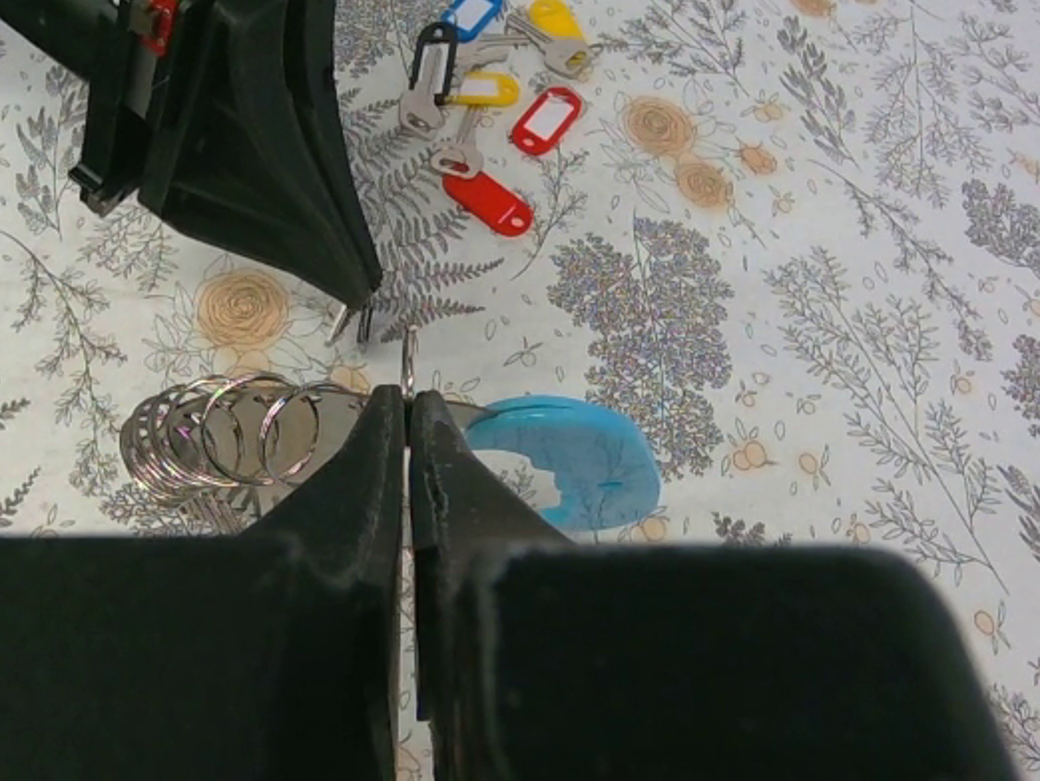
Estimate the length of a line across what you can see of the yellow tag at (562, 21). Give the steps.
Actual size ≈ 3.5 cm
Endpoints: (532, 2), (582, 35)
Size in the image = √((582 − 532)² + (35 − 2)²) = 60 px
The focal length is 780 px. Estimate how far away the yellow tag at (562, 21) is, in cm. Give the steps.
Distance = focal length × actual size / size in the image = 780 × 3.5 / 60 = 45.5 cm
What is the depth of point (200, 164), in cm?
25.2
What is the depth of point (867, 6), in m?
0.48
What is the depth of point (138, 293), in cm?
33.1
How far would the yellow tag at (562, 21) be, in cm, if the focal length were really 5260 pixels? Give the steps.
Distance = focal length × actual size / size in the image = 5260 × 3.5 / 60 = 306.8 cm
